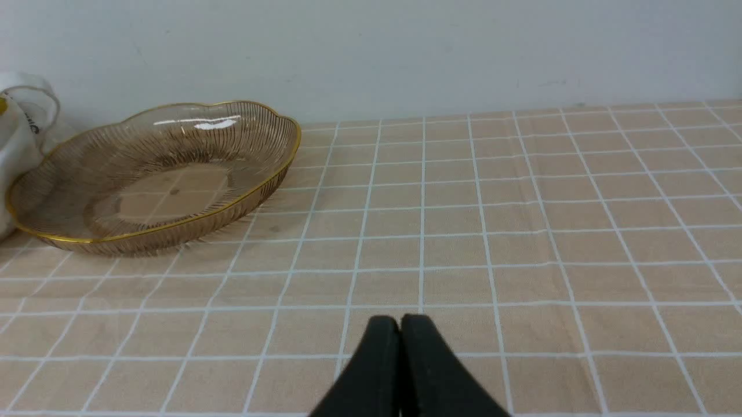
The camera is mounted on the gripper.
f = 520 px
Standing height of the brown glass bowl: 3.3cm
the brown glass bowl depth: 52.4cm
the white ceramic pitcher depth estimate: 51.8cm
